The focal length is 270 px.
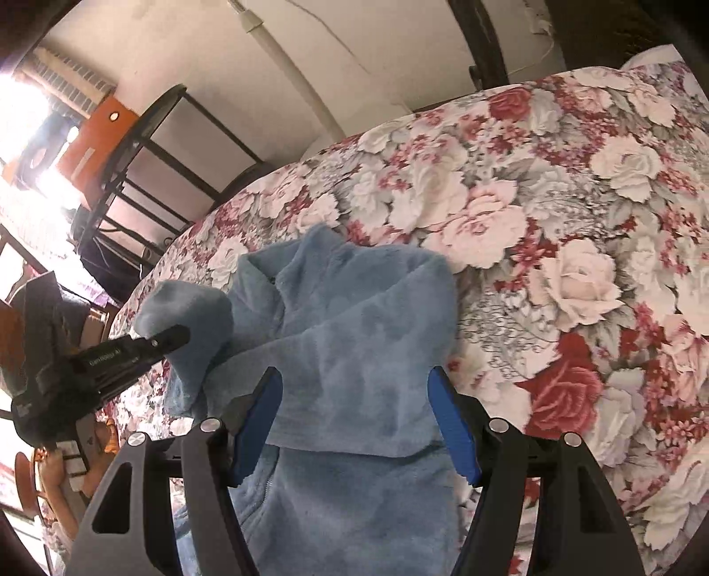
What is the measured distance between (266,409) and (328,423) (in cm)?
13.6

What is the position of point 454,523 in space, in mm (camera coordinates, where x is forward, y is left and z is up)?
(123, -65, -145)

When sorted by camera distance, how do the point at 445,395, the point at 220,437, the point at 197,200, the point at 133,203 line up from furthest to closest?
the point at 197,200 > the point at 133,203 > the point at 445,395 > the point at 220,437

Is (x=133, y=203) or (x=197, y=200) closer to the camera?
(x=133, y=203)

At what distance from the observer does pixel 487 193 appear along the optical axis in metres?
0.231

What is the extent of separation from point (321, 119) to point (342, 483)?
676 mm

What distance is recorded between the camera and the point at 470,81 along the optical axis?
50.8 cm

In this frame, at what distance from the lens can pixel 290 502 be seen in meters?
0.196

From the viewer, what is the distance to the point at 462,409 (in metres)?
0.083

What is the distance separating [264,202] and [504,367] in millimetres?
406

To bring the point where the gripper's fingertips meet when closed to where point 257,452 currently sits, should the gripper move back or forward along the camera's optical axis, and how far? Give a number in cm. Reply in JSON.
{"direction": "back", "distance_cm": 5.2}

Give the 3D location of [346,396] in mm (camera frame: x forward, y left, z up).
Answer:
(212, 7, -78)

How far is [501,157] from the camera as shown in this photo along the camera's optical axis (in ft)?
0.726

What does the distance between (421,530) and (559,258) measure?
0.738 feet

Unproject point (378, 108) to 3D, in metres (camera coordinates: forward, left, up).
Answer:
(0.622, -0.067, 0.538)

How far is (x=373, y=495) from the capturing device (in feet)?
0.529

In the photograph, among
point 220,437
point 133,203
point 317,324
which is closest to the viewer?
point 220,437

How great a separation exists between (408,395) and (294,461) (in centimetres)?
13.6

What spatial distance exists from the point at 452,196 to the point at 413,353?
0.165m

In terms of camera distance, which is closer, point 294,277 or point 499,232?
point 499,232

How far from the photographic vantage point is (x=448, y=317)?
0.198 m

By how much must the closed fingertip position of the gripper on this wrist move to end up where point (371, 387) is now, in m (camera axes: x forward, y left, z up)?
(0.072, -0.012, -0.030)

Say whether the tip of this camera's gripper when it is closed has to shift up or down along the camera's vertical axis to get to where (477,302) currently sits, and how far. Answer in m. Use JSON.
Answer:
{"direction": "up", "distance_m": 0.035}

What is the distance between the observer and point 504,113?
209 millimetres

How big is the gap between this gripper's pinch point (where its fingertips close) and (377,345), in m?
0.084

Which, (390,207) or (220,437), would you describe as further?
(390,207)

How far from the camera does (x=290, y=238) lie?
0.351 meters
